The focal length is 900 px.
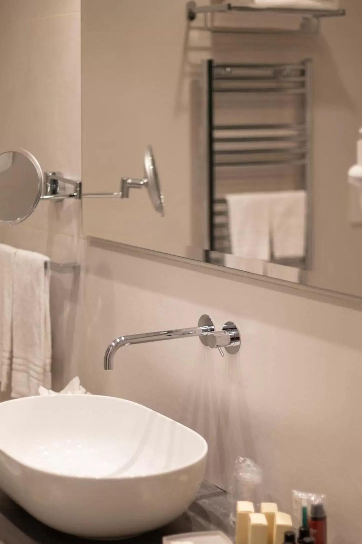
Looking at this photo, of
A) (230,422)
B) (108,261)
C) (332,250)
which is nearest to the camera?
(332,250)

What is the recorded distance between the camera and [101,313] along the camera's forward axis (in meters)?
2.46

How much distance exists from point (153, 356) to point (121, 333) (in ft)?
0.61

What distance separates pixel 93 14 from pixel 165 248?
0.70 metres

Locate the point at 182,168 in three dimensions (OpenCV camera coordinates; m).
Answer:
(0.00, -0.23, 2.05)

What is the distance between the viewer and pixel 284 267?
5.56 feet

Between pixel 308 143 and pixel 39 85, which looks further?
pixel 39 85

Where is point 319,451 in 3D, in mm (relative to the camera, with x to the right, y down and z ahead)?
(257, 333, 1655)

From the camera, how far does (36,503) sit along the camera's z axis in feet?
5.34

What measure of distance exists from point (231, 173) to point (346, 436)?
23.6 inches

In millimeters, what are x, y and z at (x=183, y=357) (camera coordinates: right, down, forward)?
(6, 198, 2084)

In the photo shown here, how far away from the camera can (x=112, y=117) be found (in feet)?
7.65

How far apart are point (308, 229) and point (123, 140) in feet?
2.62

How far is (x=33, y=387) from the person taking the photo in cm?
266

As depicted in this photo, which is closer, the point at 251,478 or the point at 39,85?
the point at 251,478

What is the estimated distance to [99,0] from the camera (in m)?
2.36

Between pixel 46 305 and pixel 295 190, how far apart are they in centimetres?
115

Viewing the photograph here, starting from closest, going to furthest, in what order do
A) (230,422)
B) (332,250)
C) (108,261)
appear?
(332,250), (230,422), (108,261)

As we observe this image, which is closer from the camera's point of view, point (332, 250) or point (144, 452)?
point (332, 250)

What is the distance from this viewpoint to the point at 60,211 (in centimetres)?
264

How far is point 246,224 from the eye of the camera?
5.96 ft

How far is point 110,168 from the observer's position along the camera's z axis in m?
2.37

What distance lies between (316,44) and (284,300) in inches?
18.6
